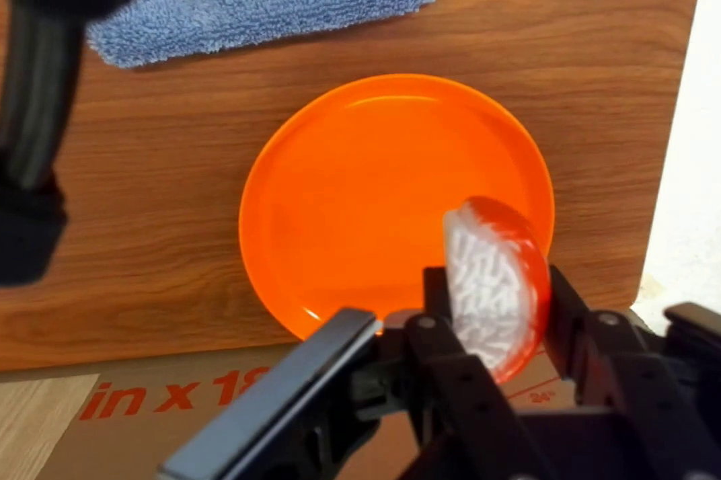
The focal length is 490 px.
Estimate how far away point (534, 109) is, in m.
0.288
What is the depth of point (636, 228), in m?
0.331
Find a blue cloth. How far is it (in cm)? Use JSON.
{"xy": [157, 31], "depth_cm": 23.9}
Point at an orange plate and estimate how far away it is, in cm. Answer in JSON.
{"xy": [402, 145], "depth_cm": 28.8}
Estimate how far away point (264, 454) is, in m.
0.086
